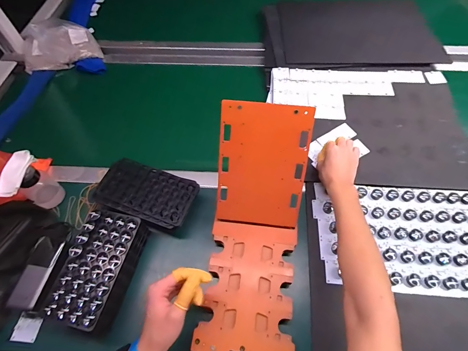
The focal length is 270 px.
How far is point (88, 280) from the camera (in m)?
0.472
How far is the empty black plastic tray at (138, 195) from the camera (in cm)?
57.6
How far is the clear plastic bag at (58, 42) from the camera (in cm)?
88.8
